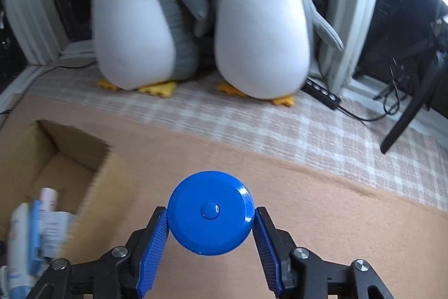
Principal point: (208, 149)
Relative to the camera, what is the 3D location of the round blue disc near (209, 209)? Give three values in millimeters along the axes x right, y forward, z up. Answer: (0, 108, -27)
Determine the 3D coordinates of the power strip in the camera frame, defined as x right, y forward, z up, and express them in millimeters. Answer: (146, 270, 103)
